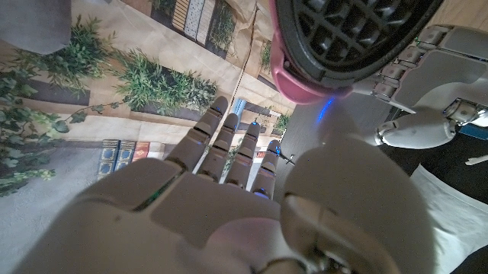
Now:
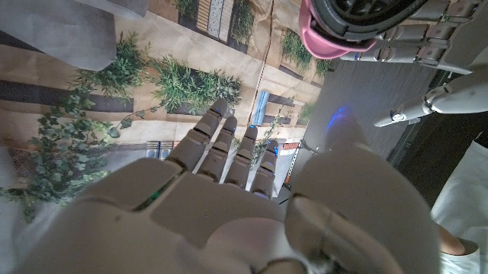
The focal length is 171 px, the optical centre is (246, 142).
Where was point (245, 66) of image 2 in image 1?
[223, 72]
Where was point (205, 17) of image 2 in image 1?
[182, 16]
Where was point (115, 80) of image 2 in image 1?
[67, 67]
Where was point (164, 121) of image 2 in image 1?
[126, 119]
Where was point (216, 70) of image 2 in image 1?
[191, 71]
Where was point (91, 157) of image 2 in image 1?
[28, 153]
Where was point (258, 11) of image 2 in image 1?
[239, 19]
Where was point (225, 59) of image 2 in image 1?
[202, 62]
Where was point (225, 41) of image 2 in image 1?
[203, 43]
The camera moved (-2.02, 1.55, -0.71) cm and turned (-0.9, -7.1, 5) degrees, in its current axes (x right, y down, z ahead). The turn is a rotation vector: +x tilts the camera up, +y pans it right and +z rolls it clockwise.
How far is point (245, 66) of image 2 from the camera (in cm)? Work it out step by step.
Same point in image 1: (223, 72)
Lens distortion: small, but non-square pixels can throw off triangulation
Estimated depth ≈ 51.4 cm
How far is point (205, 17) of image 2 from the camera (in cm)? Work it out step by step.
Same point in image 1: (182, 16)
Lens distortion: small, but non-square pixels can throw off triangulation
Estimated depth ≈ 39.3 cm
